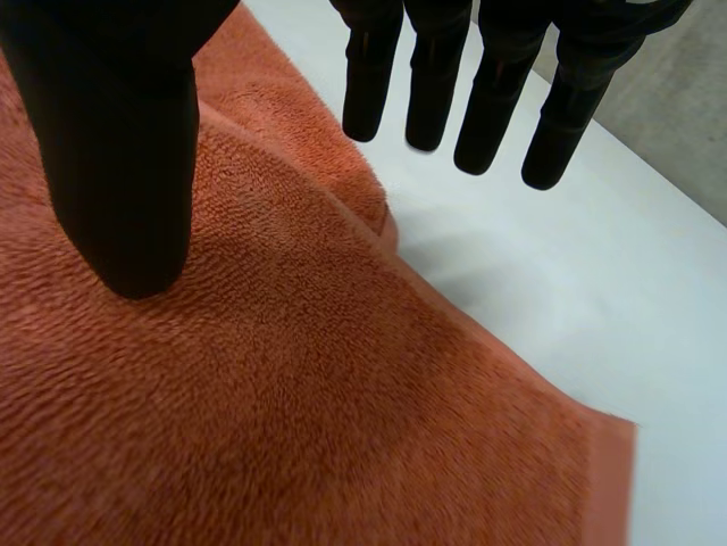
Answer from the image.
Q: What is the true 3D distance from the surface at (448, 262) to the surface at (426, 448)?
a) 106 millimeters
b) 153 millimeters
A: a
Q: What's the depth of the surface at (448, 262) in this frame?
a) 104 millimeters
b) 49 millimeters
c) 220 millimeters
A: c
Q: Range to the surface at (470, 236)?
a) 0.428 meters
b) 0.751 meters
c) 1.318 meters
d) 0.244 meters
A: d
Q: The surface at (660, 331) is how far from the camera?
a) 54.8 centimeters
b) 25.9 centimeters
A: b
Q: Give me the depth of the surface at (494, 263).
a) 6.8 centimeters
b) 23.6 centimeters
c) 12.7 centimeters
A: b
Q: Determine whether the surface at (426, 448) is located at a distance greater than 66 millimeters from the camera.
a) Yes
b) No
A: a
